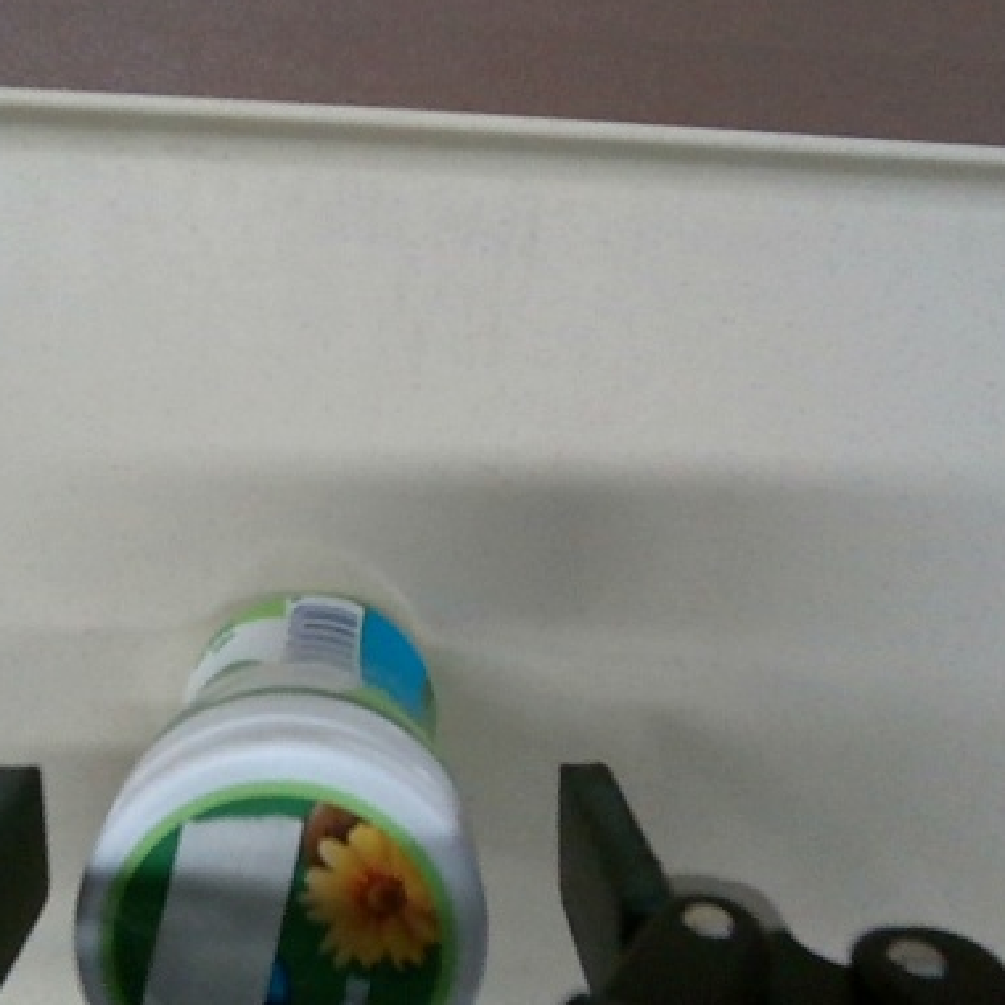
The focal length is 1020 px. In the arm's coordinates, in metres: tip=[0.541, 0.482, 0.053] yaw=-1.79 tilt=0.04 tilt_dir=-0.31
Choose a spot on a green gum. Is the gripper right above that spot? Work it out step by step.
Green gum: pixel (284, 926)
Going straight down, the gripper lands at: (305, 785)
Gap right in the picture ≈ -0.001 m
Gap up in the picture ≈ -0.007 m
Picture right, in the arm's axes = (cos(yaw), sin(yaw)) = (cos(-1.79), sin(-1.79)) = (-0.217, -0.976)
Picture up, in the arm's axes = (-sin(yaw), cos(yaw)) = (0.976, -0.217)
Move = gap right × picture right + gap up × picture up = -0.001 × (-0.217, -0.976) + (-0.007) × (0.976, -0.217) = (-0.007, 0.002) m
New position = tip + move = (0.541, 0.482) + (-0.007, 0.002) = (0.534, 0.484) m
Length of the move = √((-0.007)² + 0.002²) = 0.007 m
Lined up (within 0.02 m)? 0.007 < 0.02, so yes
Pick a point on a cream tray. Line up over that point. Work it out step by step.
Cream tray: pixel (781, 461)
Going straight down, the gripper lands at: (305, 785)
Gap right in the picture ≈ 0.095 m
Gap up in the picture ≈ 0.042 m
Picture right, in the arm's axes = (cos(yaw), sin(yaw)) = (cos(-1.79), sin(-1.79)) = (-0.217, -0.976)
Picture up, in the arm's axes = (-sin(yaw), cos(yaw)) = (0.976, -0.217)
Move = gap right × picture right + gap up × picture up = 0.095 × (-0.217, -0.976) + 0.042 × (0.976, -0.217) = (0.020, -0.102) m
New position = tip + move = (0.541, 0.482) + (0.020, -0.102) = (0.561, 0.380) m
Length of the move = √(0.020² + (-0.102)²) = 0.104 m
Lined up before the move (within 0.02 m)? 0.104 ≥ 0.02, so no
